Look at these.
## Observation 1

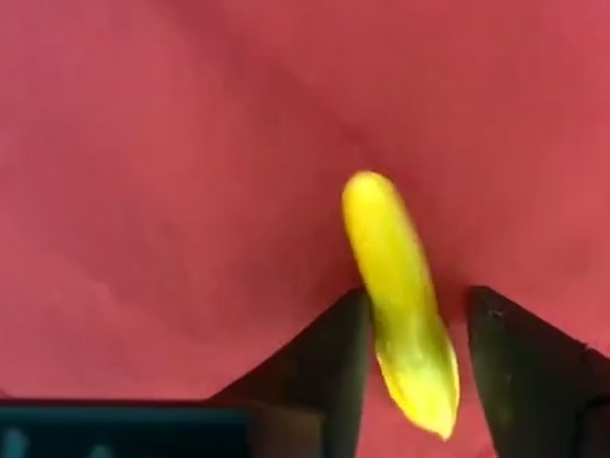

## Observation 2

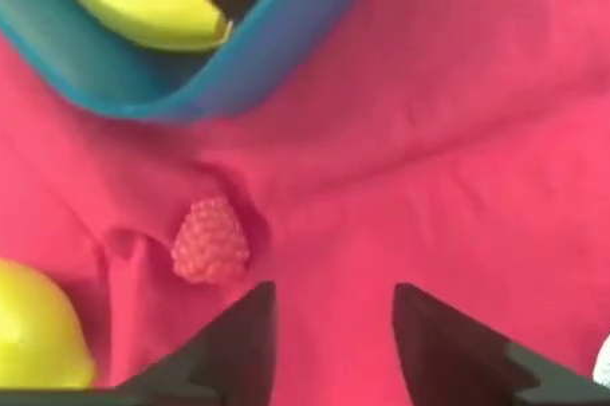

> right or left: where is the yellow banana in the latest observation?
Left
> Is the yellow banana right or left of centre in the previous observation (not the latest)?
Right
